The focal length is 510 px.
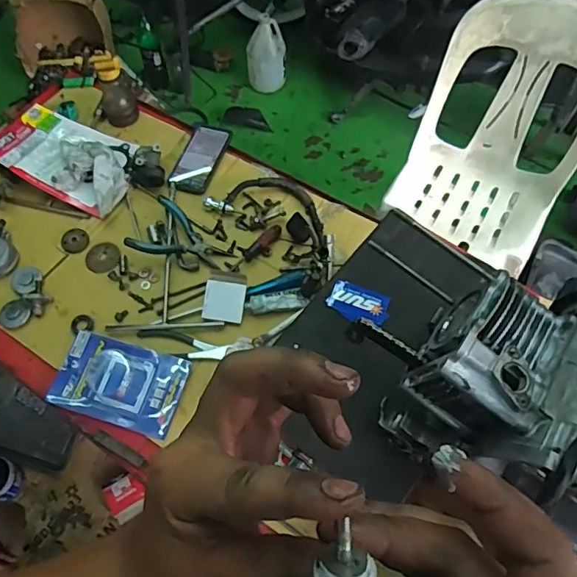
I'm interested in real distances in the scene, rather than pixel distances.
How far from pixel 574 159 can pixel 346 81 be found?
1.056 m

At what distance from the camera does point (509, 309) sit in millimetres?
445

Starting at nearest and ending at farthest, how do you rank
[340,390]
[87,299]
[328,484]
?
[328,484] < [340,390] < [87,299]

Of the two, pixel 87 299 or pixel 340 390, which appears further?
pixel 87 299

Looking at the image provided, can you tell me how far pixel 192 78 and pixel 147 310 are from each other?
1732 mm

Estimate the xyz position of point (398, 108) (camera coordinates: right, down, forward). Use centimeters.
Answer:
(41.5, -68.6, 202.1)

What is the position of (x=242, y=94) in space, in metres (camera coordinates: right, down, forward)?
(-0.203, -0.835, 2.228)

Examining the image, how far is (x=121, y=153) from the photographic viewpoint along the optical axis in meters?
1.033

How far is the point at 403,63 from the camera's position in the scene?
6.443 ft

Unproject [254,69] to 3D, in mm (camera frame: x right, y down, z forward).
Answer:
(-146, -905, 2148)

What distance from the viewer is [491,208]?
1.386m

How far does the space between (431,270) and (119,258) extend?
0.534 metres

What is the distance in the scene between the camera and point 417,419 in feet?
1.770

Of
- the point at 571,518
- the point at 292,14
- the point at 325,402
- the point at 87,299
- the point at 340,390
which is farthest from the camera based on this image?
the point at 292,14

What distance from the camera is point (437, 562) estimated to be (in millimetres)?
189

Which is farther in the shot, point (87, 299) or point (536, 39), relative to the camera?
point (536, 39)

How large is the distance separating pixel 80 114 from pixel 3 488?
0.994m

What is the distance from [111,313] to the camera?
2.786ft

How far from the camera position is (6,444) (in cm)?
145.9

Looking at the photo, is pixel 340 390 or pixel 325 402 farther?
pixel 325 402

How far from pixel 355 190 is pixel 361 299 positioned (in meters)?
1.323

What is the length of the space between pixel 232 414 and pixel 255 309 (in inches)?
24.88

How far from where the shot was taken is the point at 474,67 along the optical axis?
176.0 cm
